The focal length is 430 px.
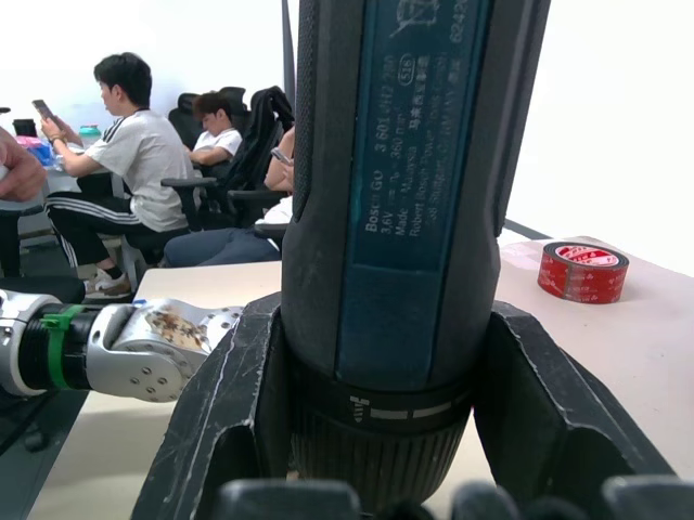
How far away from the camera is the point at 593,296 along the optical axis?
543 millimetres

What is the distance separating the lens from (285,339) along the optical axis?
0.076m

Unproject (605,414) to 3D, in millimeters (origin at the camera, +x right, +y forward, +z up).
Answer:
(35, 58, -22)

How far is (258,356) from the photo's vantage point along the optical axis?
0.213 ft

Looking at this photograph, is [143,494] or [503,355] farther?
[503,355]

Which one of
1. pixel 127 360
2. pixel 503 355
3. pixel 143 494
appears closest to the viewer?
pixel 143 494

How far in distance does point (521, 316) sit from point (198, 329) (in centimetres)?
23.7

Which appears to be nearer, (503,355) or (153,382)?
(503,355)

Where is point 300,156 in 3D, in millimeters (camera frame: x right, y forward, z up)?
(-7, 63, 15)

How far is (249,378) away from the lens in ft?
0.200

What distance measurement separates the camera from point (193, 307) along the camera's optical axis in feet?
0.950

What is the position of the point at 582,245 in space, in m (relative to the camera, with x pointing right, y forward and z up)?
(0.336, 0.612, 0.016)

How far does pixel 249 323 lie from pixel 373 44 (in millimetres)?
48

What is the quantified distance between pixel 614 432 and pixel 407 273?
0.113ft

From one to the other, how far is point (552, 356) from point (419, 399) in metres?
0.022

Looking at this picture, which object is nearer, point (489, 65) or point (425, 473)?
point (489, 65)

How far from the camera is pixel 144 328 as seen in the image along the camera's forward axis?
0.262 m

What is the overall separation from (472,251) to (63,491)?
32.9 centimetres

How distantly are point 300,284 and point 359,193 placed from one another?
1.8 centimetres

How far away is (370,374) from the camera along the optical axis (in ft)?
0.222

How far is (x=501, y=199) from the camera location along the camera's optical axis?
0.063 meters

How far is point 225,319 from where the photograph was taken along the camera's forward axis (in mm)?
280

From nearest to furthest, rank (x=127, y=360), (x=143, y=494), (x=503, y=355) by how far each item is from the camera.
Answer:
(x=143, y=494), (x=503, y=355), (x=127, y=360)
